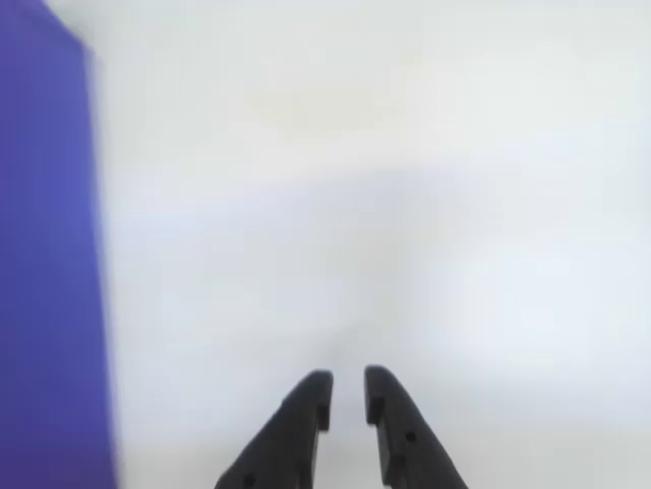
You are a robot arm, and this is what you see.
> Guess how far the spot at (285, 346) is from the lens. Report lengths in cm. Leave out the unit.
16.6
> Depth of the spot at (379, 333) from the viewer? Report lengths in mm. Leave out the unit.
158
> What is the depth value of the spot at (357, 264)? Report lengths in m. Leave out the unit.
0.171
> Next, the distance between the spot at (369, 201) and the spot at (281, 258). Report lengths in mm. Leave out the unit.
54
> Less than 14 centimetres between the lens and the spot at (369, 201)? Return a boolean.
false
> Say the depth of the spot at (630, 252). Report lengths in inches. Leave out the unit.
5.9
